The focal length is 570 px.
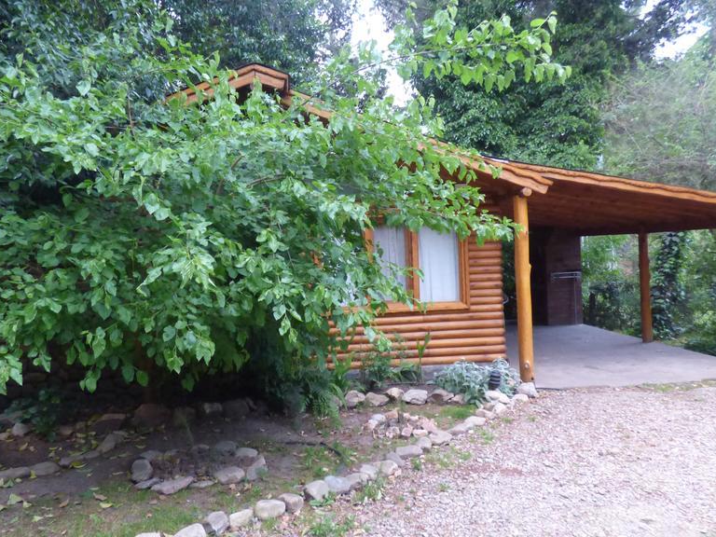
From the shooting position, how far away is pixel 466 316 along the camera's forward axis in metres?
7.60

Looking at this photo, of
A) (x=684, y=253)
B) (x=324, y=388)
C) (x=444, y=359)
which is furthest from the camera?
(x=684, y=253)

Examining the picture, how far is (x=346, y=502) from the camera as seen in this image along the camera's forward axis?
4179 mm

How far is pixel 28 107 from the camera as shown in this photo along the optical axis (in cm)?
317

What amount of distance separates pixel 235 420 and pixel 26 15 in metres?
4.26

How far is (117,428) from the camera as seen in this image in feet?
18.3

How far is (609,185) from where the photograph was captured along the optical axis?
702 cm

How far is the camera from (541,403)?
259 inches

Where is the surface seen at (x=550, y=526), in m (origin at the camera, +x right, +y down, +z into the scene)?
(1.23, 1.65, 3.73)

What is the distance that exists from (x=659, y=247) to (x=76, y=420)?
42.4 feet

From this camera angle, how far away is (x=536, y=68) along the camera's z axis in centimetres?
378

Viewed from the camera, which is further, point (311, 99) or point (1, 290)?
point (311, 99)

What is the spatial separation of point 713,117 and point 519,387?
8.62 metres

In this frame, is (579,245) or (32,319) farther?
(579,245)

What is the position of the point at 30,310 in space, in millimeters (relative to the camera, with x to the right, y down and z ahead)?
(-1777, 230, 3035)

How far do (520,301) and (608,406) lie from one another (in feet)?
5.04

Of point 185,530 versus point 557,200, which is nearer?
point 185,530

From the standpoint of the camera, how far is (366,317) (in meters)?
3.48

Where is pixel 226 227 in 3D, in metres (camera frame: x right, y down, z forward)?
(-0.86, -0.26, 3.70)

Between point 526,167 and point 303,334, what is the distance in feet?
11.7

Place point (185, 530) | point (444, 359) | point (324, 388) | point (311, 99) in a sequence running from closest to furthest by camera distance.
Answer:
1. point (185, 530)
2. point (311, 99)
3. point (324, 388)
4. point (444, 359)

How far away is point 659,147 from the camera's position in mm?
12572

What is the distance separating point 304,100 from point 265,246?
5.18ft
